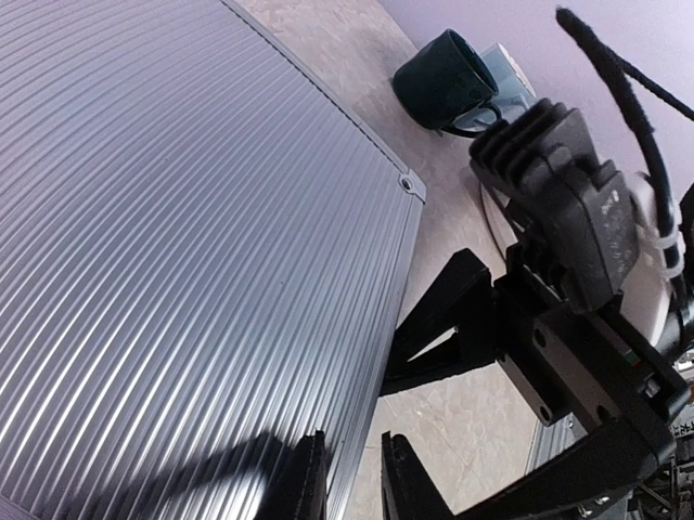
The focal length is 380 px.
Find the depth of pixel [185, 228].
9.7 centimeters

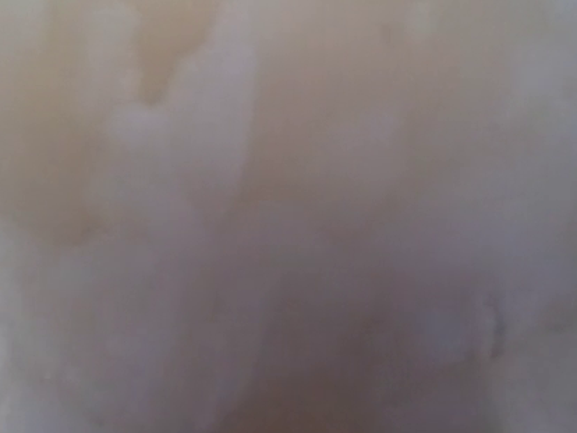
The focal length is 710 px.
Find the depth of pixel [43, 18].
7.2 centimeters

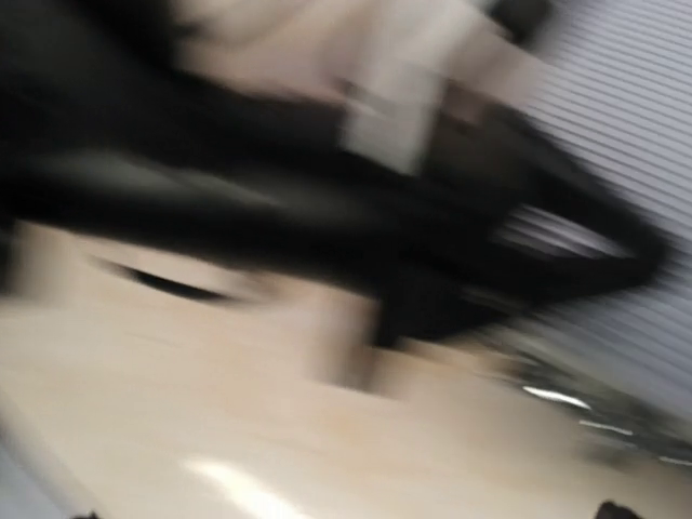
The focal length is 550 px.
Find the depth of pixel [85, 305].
35.4 centimeters

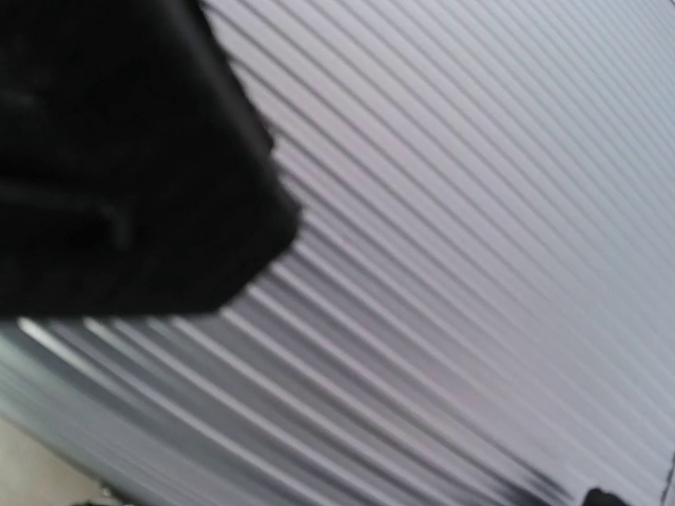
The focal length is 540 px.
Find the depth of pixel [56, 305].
4.2 centimeters

